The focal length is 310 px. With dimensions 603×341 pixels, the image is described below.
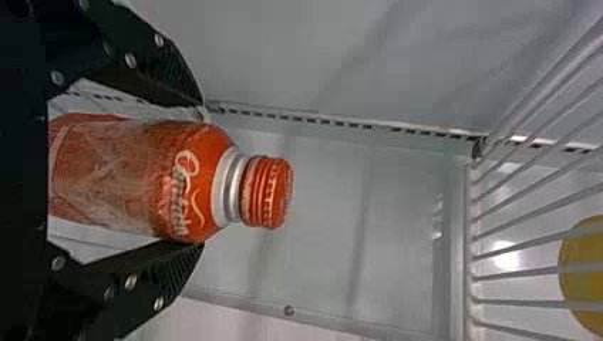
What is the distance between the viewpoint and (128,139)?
0.477 ft

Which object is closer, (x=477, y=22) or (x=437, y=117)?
(x=477, y=22)

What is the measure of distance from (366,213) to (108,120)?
23.6cm

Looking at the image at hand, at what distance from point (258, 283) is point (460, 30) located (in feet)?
0.874

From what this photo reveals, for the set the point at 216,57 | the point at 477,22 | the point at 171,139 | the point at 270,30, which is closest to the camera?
the point at 171,139

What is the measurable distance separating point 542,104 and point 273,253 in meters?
0.250

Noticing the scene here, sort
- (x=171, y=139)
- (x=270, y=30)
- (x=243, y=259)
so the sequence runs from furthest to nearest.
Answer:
(x=243, y=259) > (x=270, y=30) > (x=171, y=139)

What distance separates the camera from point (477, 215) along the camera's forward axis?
0.911 ft

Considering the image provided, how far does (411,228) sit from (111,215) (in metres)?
0.256

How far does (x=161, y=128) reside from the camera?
0.149 meters

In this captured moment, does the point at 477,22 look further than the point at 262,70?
No

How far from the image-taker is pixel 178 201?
139 millimetres

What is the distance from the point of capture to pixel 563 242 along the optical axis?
0.541ft

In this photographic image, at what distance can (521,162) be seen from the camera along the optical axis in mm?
290

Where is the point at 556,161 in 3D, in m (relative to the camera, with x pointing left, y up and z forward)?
(-0.232, 0.007, 0.283)

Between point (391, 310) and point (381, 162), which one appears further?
point (381, 162)

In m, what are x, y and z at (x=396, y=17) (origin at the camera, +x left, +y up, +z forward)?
(-0.055, 0.093, 0.189)

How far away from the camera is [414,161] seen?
12.89 inches

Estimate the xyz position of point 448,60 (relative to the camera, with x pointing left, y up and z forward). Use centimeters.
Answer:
(-9.8, 7.5, 21.2)

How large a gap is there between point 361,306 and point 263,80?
0.224m

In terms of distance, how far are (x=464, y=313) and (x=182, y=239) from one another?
9.19 inches

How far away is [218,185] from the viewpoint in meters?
0.144

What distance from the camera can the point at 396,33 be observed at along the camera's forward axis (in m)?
0.200
